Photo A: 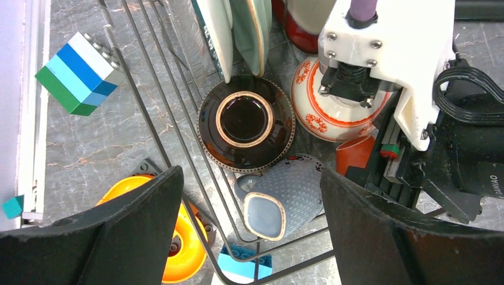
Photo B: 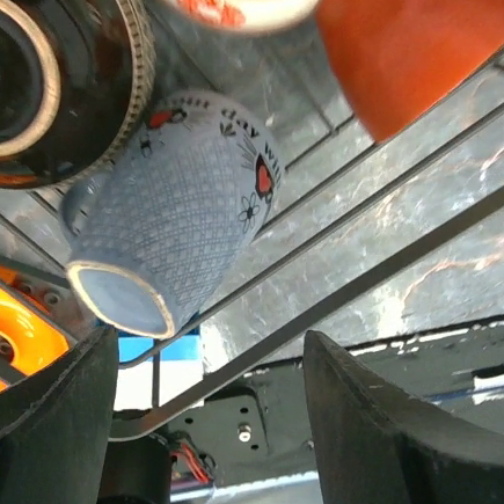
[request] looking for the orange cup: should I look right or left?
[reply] right
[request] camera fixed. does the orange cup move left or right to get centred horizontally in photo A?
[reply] left
